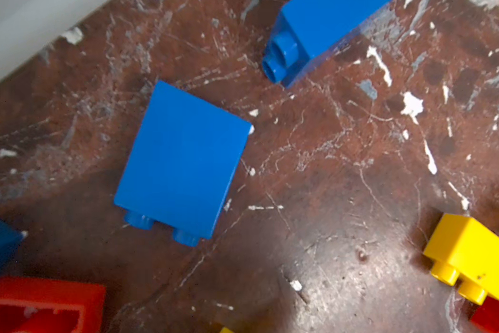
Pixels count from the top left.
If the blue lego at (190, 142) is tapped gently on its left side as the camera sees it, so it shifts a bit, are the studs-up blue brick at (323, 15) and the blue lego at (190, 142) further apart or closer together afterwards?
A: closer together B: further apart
A: closer together
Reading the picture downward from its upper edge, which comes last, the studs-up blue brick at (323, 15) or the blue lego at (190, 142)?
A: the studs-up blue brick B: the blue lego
B: the blue lego
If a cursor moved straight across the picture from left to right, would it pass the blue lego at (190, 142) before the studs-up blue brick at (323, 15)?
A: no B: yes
B: yes
